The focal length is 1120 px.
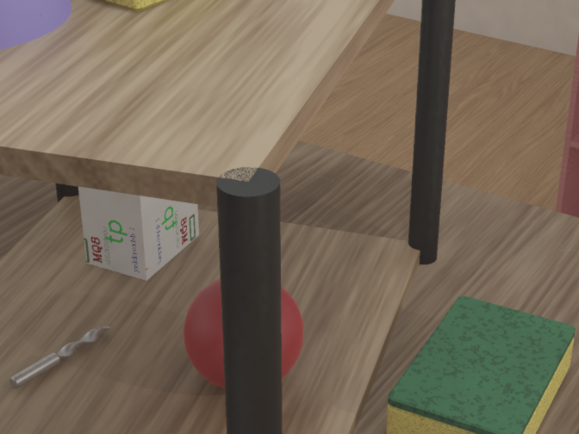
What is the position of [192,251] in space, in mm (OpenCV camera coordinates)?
(-66, 23, 760)

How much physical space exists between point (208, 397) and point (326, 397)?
6.6 centimetres

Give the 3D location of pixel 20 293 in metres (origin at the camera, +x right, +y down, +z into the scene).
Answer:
(-0.172, 0.049, 0.716)

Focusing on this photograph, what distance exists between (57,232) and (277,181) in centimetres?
45.3

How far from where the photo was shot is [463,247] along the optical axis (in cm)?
78.4

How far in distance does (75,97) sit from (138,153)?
5.5cm

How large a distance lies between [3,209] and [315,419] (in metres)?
0.34

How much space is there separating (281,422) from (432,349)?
24.1 cm

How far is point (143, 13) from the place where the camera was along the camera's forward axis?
49.9 centimetres

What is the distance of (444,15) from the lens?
0.68 metres

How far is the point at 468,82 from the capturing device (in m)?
2.93

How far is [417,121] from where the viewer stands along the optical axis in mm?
718

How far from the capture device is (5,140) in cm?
38.6

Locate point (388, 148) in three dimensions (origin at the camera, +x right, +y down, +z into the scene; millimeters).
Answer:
(229, -159, 2588)

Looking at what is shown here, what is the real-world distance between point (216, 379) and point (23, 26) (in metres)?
0.23

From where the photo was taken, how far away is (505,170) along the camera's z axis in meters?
2.49

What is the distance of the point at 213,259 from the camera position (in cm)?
75.0

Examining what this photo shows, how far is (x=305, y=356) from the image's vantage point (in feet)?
2.15
